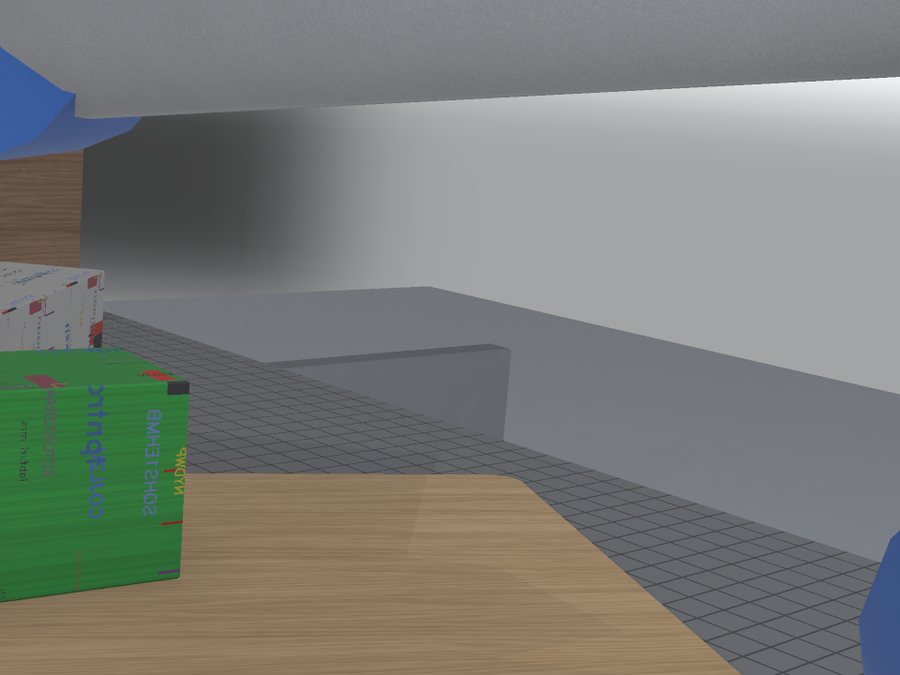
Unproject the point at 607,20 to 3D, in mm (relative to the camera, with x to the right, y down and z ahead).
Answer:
(27, -55, 256)

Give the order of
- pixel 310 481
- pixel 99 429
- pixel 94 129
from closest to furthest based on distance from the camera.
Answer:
pixel 94 129
pixel 99 429
pixel 310 481

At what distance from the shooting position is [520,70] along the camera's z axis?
0.277 m

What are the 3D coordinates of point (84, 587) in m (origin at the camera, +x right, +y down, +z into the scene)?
(-0.135, 0.092, 0.545)

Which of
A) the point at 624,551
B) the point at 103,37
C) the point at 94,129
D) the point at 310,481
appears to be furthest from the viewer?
the point at 310,481

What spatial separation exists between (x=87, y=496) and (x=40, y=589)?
37 millimetres

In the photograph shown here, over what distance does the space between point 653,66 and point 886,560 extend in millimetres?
102

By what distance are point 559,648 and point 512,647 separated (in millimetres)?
17

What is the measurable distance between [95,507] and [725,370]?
16.021ft

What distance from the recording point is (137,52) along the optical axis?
326mm

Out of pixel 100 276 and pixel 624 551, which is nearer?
pixel 624 551

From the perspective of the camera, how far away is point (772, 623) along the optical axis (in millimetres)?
574

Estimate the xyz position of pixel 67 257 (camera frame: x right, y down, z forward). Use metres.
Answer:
(-0.310, -0.065, 1.193)

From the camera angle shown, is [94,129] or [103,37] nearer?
[103,37]

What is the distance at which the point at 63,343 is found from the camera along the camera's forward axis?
27.63 inches

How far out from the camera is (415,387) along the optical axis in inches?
109.26

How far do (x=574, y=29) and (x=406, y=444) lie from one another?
0.561m

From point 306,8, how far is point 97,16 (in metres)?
0.062

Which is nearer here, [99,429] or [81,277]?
[99,429]

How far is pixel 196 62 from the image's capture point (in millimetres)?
318

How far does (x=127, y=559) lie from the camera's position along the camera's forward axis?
553 millimetres

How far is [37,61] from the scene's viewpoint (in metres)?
0.347

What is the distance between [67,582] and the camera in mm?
541
